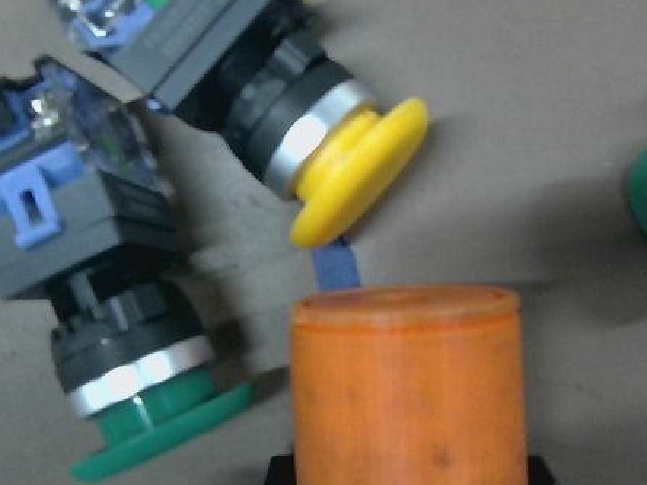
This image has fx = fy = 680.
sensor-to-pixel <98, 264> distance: 13.3 centimeters.
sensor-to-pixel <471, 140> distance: 15.8 centimeters.
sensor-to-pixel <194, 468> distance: 16.6 centimeters.
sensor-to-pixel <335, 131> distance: 13.0 centimeters.
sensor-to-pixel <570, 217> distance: 15.6 centimeters.
